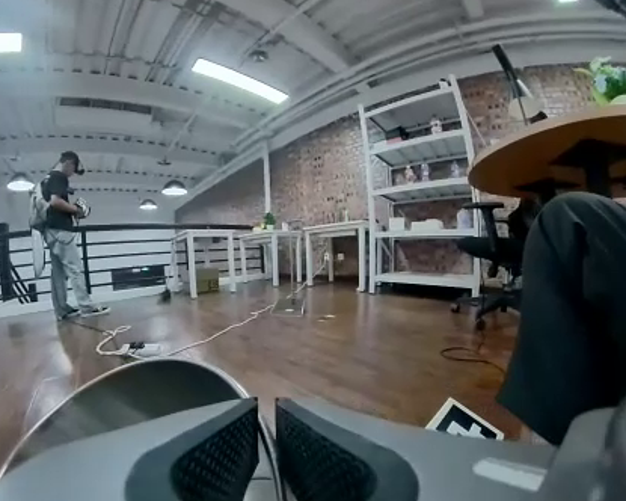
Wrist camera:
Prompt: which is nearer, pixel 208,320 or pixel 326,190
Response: pixel 208,320

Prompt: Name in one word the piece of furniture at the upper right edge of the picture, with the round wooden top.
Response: Table

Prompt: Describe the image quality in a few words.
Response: Wide-angle distortion, slightly soft detail

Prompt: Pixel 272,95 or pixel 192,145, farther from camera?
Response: pixel 192,145

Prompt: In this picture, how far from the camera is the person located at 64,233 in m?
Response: 1.25 meters

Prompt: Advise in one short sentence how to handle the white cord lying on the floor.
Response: Lift it gently and coil it loosely without yanking it, since it may be plugged in.

